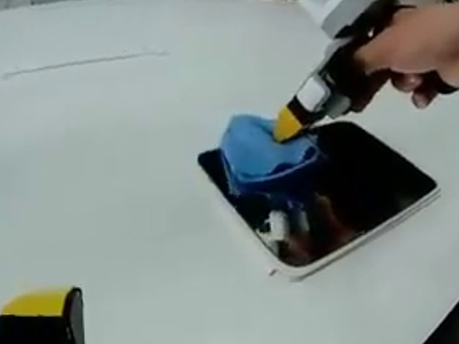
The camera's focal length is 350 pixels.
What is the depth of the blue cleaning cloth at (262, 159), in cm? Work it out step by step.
Real size ≈ 9.8 cm
Endpoints: (219, 149), (312, 171)
Apparent size = √((312 - 219)² + (171 - 149)²) = 96 px
Distance from the camera = focal length × real size / apparent size = 350 × 9.8 / 96 = 35.7 cm
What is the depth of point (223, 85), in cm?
52.5
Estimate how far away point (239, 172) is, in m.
0.327
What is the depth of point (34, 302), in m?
0.081
